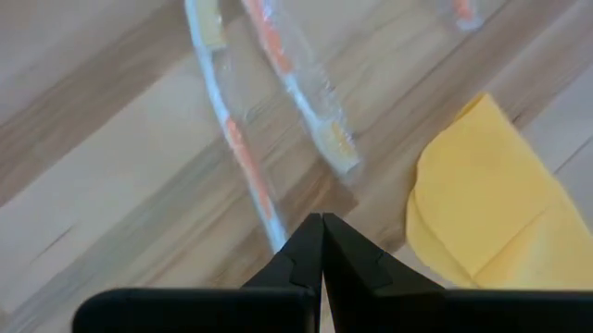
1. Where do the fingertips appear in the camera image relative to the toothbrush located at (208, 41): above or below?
The fingertips appear below the toothbrush located at (208, 41) in the camera image.
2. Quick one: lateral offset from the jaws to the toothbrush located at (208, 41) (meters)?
Should be 0.059 meters to the left.
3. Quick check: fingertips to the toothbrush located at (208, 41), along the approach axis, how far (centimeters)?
Around 7.9 centimeters forward.
